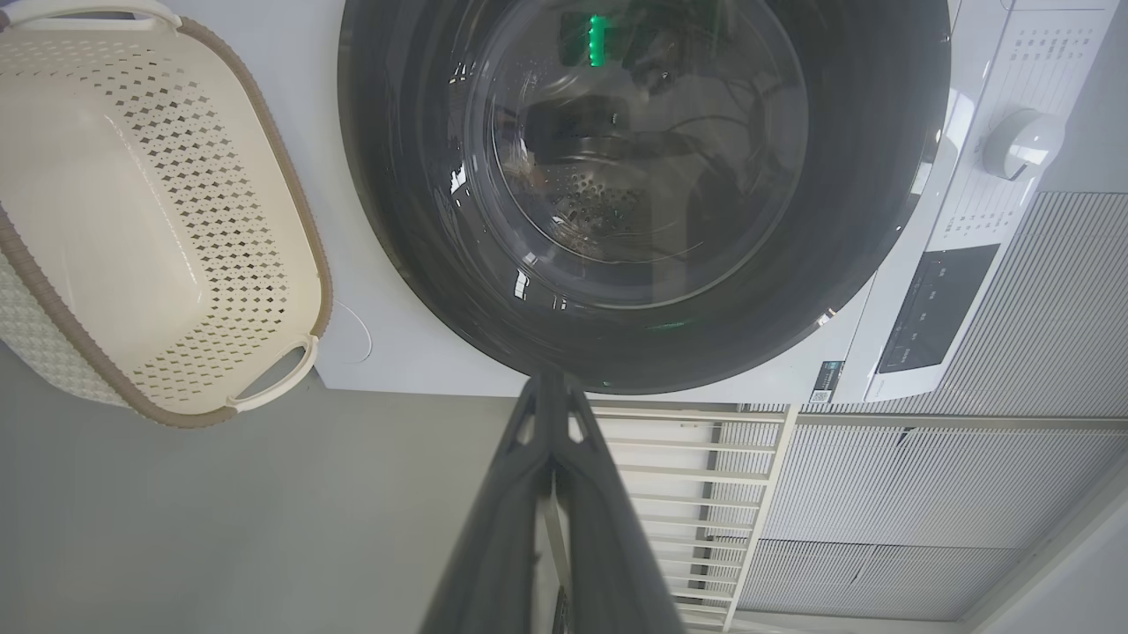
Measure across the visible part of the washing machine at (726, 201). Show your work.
Real size ~ 60.6 cm
Opposite edges: (337, 201), (1029, 201)
Size in the image = 1029 - 337 = 692 px
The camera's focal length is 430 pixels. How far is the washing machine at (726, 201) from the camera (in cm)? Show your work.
Distance from the camera = focal length * real size / size in the image = 430 * 60.6 / 692 = 37.7 cm
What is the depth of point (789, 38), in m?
0.303
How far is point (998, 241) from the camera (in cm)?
35.3
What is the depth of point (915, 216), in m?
0.350
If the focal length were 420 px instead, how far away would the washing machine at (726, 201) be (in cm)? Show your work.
Distance from the camera = focal length * real size / size in the image = 420 * 60.6 / 692 = 36.8 cm
